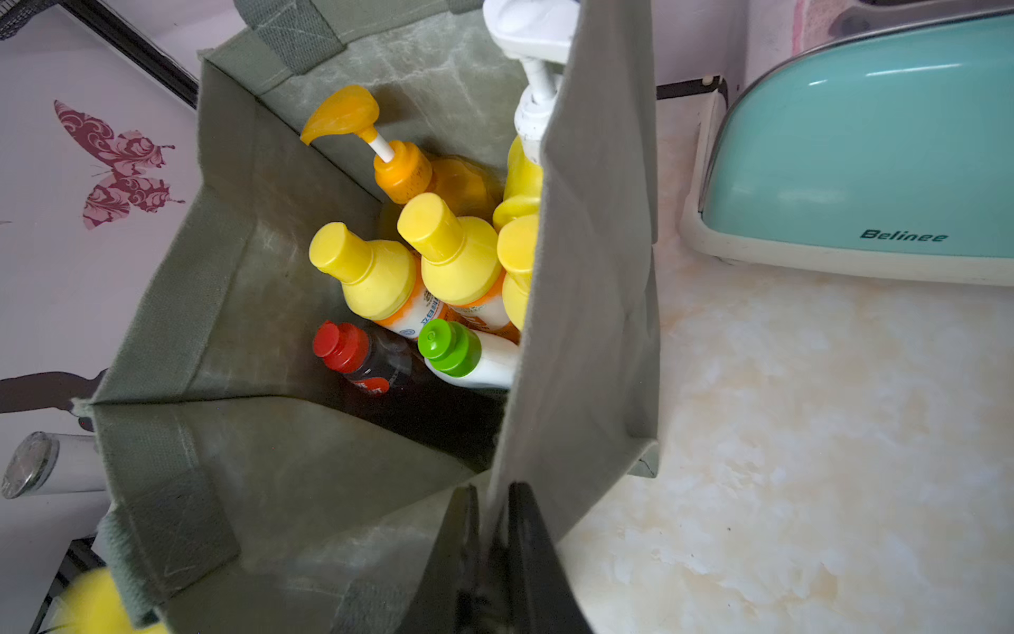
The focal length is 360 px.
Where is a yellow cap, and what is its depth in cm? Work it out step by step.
Pixel: (456, 243)
Endpoints: (427, 193), (480, 298)
Apparent span = sqrt((480 - 427)^2 + (298 - 193)^2) = 118 px
Real span ≈ 6.4 cm
Depth = focal length * real span / apparent span = 360 * 6.4 / 118 = 19.5 cm
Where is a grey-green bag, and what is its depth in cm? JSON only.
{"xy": [283, 485], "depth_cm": 17.9}
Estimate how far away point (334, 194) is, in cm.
26.7
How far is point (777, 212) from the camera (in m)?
0.274
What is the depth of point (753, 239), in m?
0.309
